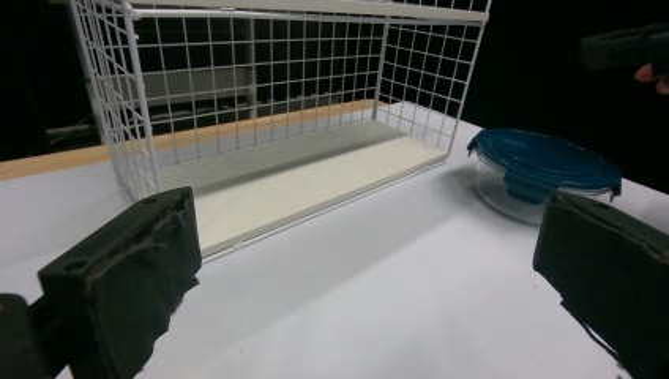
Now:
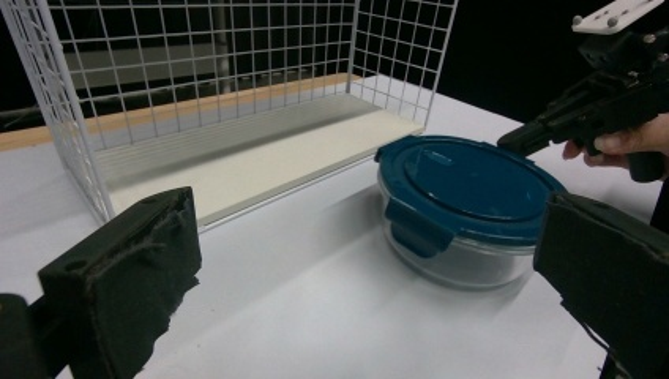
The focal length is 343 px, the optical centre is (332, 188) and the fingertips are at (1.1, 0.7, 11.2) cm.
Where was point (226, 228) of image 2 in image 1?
[262, 245]
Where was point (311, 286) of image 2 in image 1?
[346, 299]
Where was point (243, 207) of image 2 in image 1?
[277, 226]
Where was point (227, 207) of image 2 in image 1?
[263, 226]
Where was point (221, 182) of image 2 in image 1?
[257, 202]
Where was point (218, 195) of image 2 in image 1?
[254, 214]
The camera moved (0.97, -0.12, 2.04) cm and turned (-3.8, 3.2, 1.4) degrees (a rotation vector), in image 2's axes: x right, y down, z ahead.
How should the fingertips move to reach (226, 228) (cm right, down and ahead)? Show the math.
Same point in image 1: (262, 245)
Lens distortion: small
Without the rotation = (262, 245) rotated by (3.8, -3.2, -1.4) degrees = (244, 224)
Parallax in x = 244 − 226 = 18 px
Pixels from centre = 244 − 332 = -88 px
Depth = (focal length × move right − pixels from centre × move ahead) ÷ parallax = (343 × 0.97 − (-88) × 2.04) ÷ 18 = (332.71 − (-179.52)) ÷ 18 = 512.23 ÷ 18 = 28.5 cm
Right of the camera = (x − centre x) × depth ÷ focal length = (226 − 332) × 28.5 ÷ 343 = -8.8 cm
Down from the camera = (y − centre y) × depth ÷ focal length = (228 − 188) × 28.5 ÷ 343 = 3.3 cm
From the fingertips = (right, down, depth) − fingertips = (-8.8, 3.3, 28.5) − (1.1, 0.7, 11.2) = (-9.9, 2.6, 17.3) cm
Between the fingers? no
